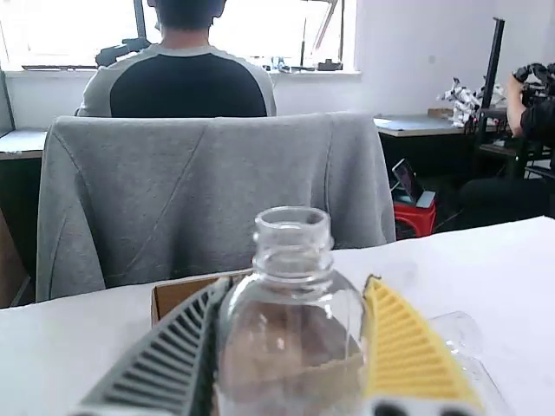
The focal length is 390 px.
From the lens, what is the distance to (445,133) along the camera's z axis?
2090 millimetres

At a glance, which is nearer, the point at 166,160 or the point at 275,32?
the point at 166,160

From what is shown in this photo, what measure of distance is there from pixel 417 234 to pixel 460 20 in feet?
5.44

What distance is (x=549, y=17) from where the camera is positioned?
2.48 metres

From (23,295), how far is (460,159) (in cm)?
221.6

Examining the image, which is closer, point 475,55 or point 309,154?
point 309,154

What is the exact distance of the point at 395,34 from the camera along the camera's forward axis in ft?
8.22

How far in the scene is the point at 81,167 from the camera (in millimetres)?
503

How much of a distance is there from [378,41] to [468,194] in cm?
136.8

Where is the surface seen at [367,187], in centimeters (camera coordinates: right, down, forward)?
(13.9, -3.4, 61.2)

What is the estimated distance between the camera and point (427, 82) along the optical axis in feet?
8.72

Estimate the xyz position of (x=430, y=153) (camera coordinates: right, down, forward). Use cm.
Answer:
(86.8, -31.7, 224.3)

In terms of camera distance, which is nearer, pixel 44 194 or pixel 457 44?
pixel 44 194

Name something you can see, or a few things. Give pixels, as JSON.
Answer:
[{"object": "clear bottle", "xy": [293, 338]}]

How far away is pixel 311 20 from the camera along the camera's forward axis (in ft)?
7.84

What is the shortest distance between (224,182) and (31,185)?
110.4 centimetres

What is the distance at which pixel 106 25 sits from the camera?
186.7 cm

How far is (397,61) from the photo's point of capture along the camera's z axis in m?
2.57
